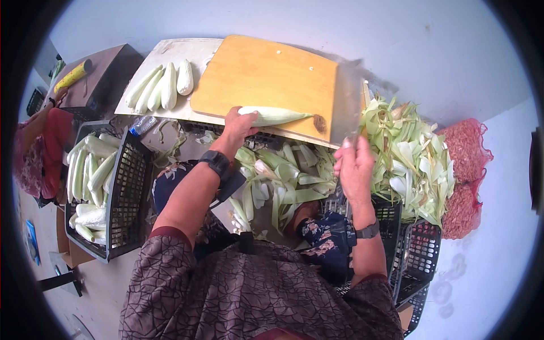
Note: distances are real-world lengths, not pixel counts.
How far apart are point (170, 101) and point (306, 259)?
0.58 metres

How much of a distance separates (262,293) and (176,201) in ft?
0.61

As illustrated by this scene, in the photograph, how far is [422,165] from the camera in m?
0.51

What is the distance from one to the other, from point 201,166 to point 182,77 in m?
0.34

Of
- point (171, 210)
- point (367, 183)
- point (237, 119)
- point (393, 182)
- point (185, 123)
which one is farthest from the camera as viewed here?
point (185, 123)

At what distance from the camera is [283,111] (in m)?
0.45

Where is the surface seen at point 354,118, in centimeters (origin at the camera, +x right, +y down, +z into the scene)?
(14.1, -9.6, 29.0)

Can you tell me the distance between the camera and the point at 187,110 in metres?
0.44

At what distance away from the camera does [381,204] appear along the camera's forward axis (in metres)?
0.71

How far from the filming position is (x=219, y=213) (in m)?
0.71

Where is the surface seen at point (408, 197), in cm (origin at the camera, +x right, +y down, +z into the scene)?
(51.8, 10.5, 54.6)

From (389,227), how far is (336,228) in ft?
1.71

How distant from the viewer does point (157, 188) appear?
267 mm

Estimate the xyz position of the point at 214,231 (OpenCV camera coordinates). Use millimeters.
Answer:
(-145, 137, 359)

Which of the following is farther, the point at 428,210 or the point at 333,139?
the point at 428,210

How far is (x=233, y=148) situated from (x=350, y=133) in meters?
0.23

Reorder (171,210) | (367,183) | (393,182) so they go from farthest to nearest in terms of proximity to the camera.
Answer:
(393,182) > (367,183) > (171,210)

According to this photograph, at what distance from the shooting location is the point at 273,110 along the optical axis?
1.403ft

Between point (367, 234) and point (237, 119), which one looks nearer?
point (367, 234)

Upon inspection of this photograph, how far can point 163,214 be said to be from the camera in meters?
0.22

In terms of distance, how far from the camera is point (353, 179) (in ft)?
0.89

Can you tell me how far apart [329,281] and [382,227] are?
0.46m

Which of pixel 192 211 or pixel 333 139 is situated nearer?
pixel 192 211
